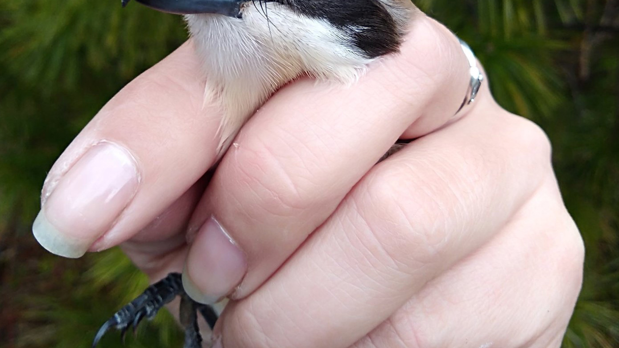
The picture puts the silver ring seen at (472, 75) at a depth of 0.146 m.
